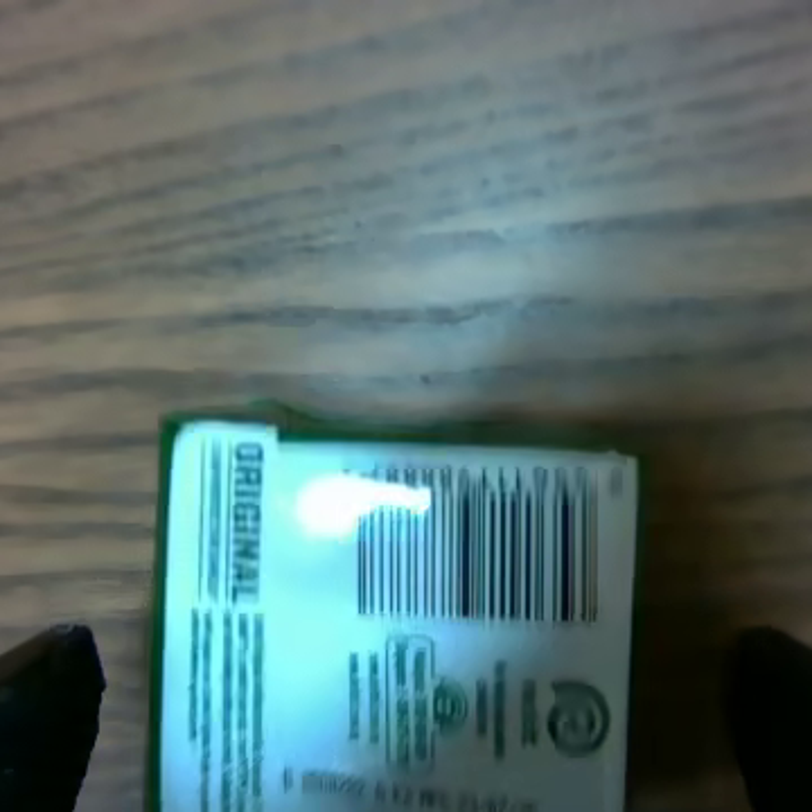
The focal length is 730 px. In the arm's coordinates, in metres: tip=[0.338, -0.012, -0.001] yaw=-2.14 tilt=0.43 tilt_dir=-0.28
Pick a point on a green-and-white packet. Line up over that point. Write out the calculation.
Green-and-white packet: pixel (393, 632)
Spot straight below the gripper: (402, 671)
Gap right in the picture ≈ 0.001 m
Gap up in the picture ≈ 0.011 m
Picture right, in the arm's axes = (cos(yaw), sin(yaw)) = (cos(-2.14), sin(-2.14)) = (-0.539, -0.842)
Picture up, in the arm's axes = (-sin(yaw), cos(yaw)) = (0.842, -0.539)
Move = gap right * picture right + gap up * picture up = 0.001 * (-0.539, -0.842) + 0.011 * (0.842, -0.539) = (0.009, -0.007) m
Goal = tip + move = (0.338, -0.012) + (0.009, -0.007) = (0.347, -0.019) m
Distance to move = sqrt(0.009^2 + (-0.007)^2) = 0.011 m
Lined up before moving (within 0.02 m)? 0.011 < 0.02, so yes
